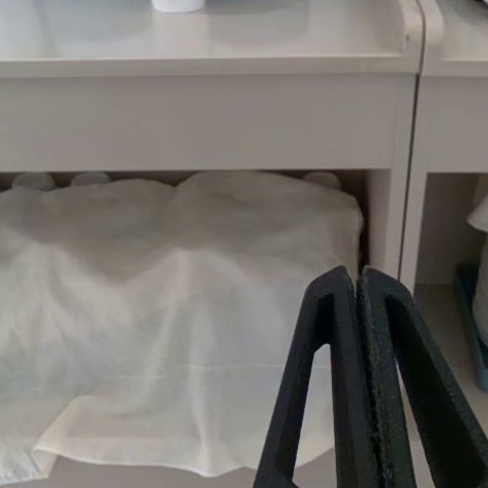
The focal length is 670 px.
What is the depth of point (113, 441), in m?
0.868
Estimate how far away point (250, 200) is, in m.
0.907
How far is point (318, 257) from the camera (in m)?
0.853
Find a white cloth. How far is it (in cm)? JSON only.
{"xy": [74, 314], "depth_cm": 84.9}
